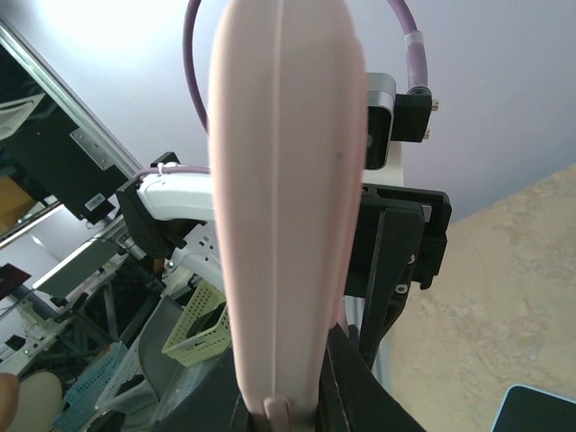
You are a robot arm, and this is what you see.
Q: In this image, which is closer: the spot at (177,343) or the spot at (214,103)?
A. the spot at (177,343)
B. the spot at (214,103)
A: B. the spot at (214,103)
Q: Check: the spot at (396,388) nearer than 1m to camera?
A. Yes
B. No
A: A. Yes
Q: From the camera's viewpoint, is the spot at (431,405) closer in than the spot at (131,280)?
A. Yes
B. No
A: A. Yes
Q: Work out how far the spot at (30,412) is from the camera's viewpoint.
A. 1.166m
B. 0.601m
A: A. 1.166m
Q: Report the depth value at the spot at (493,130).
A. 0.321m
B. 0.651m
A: B. 0.651m
